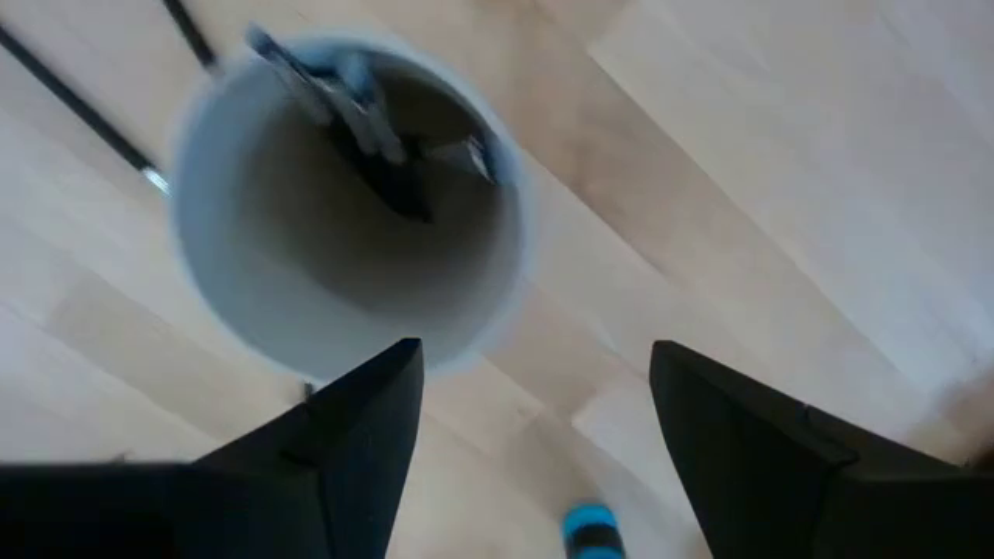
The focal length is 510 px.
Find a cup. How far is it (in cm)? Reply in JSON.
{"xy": [350, 202], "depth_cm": 20.6}
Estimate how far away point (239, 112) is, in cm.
11.6
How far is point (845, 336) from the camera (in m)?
0.26
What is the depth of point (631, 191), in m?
0.24
